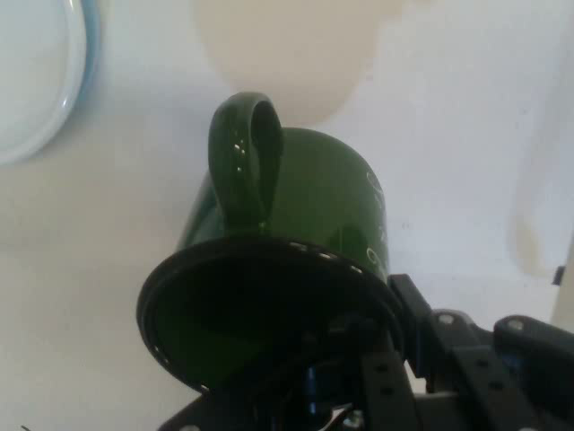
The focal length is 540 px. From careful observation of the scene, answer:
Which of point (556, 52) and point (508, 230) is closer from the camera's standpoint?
point (556, 52)

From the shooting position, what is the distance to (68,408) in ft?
1.36

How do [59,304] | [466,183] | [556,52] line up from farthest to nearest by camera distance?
[59,304], [466,183], [556,52]

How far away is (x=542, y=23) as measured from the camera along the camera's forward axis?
283mm

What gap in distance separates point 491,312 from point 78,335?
28.2cm

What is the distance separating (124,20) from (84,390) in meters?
0.27

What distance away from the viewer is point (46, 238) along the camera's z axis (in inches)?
14.41

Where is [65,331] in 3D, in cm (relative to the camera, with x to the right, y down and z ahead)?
(-15.9, 8.4, 39.1)

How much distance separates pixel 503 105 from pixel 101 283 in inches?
10.91

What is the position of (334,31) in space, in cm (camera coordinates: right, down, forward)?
(2.5, -10.0, 29.8)

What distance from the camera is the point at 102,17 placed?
0.31m

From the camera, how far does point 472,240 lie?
32.8 centimetres

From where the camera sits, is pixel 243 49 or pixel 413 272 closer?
pixel 243 49

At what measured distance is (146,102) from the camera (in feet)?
1.07

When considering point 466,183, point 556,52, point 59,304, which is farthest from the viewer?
point 59,304

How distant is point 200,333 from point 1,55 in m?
0.23

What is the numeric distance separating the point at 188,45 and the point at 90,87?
2.62 inches

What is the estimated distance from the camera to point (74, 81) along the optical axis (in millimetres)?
279

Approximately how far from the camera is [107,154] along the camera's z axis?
340 millimetres

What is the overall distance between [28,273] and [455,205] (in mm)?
287

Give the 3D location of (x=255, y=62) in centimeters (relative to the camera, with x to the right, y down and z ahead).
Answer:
(-1.9, -8.7, 30.9)

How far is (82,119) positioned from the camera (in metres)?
0.33

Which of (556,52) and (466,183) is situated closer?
(556,52)
